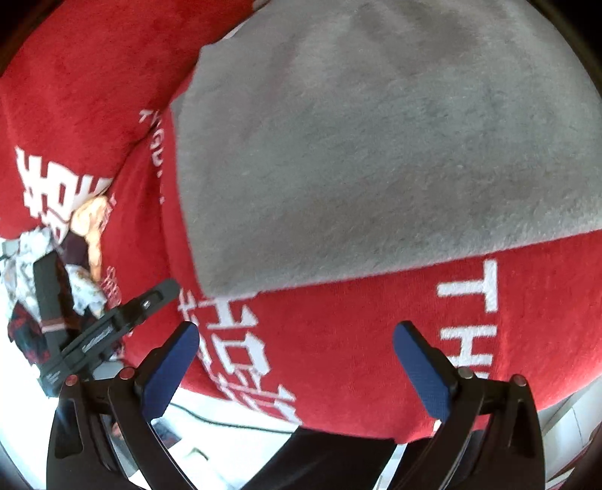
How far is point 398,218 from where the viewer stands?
4.39 inches

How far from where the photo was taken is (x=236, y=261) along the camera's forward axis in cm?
18.0

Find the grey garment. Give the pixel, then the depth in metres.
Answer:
(376,143), 0.112 metres

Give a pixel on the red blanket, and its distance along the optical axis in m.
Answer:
[339, 339], 0.160 m

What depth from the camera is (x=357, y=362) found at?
0.16m

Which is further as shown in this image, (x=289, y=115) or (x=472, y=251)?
(x=289, y=115)

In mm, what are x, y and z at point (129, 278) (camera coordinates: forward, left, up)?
(363, 320, -42)

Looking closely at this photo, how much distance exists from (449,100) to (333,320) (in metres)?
0.16

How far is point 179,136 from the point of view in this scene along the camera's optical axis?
204 millimetres

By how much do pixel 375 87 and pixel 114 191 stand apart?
1.671 ft

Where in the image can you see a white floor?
(226, 430)

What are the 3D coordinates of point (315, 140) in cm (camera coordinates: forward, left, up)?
(13.2, -1.3, 7.3)

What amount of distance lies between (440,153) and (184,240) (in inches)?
10.41

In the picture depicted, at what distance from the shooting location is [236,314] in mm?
211

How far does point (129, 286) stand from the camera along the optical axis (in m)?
0.37

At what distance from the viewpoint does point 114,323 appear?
5.39 inches

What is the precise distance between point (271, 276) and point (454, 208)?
12.5cm

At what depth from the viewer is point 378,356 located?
0.15 metres

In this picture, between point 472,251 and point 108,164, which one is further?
point 108,164

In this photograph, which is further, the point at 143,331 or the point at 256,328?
the point at 143,331
